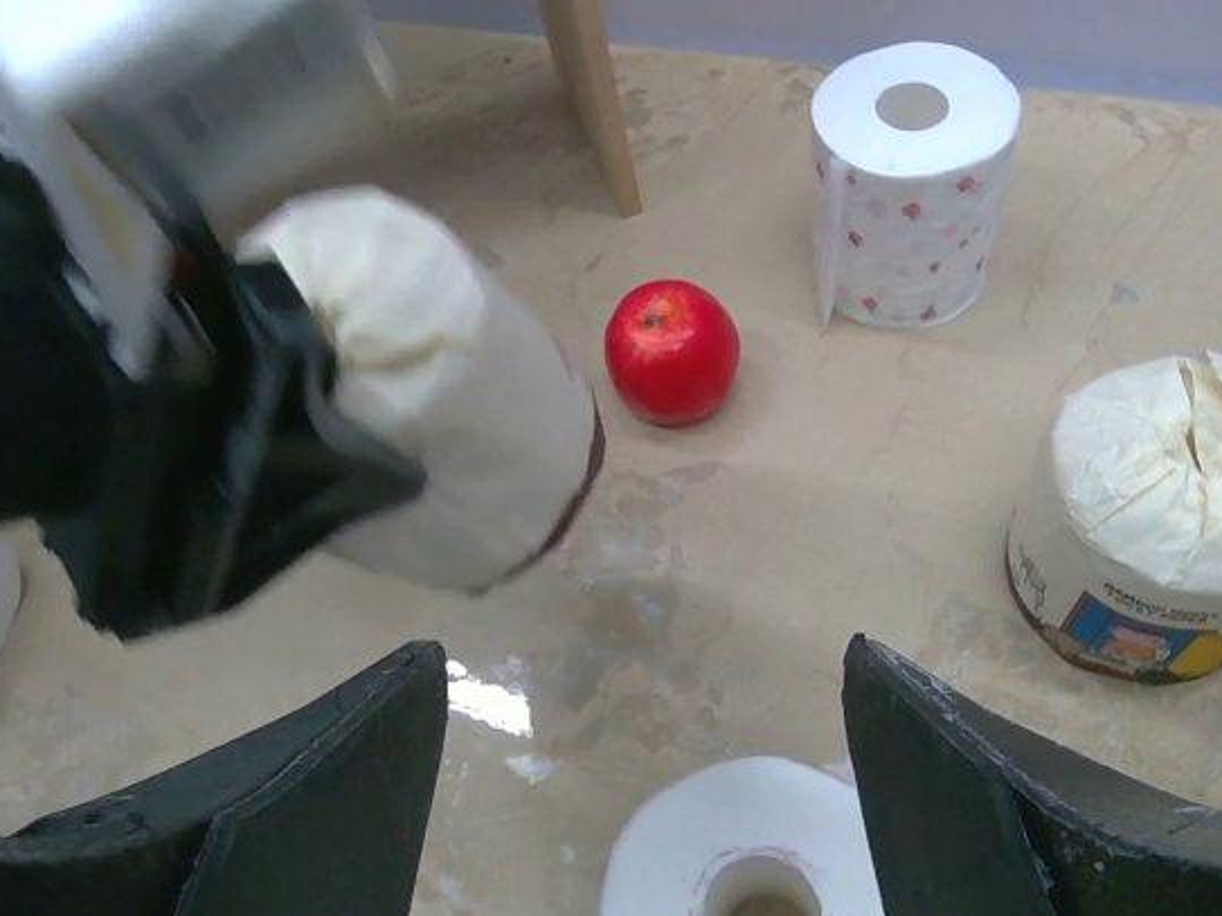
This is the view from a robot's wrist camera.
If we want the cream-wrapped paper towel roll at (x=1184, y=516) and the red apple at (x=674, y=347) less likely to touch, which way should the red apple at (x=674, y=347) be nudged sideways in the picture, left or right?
left
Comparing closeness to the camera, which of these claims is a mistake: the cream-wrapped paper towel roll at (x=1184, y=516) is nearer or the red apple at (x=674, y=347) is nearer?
the red apple is nearer
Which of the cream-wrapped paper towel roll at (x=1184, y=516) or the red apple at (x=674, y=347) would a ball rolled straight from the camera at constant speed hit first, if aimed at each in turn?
the cream-wrapped paper towel roll
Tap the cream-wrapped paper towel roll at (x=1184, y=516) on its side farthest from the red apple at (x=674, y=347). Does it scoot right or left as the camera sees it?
left
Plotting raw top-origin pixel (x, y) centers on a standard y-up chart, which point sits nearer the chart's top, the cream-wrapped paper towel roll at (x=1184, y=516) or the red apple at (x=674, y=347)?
the cream-wrapped paper towel roll
